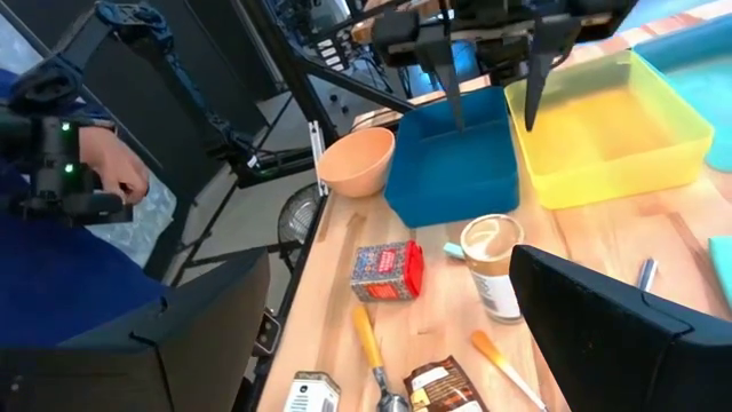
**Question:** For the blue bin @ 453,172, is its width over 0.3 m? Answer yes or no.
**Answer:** no

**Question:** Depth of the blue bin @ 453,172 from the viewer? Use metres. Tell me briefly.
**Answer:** Roughly 0.624 m from the viewpoint.

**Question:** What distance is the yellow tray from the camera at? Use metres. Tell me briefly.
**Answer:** Roughly 0.518 m from the viewpoint.

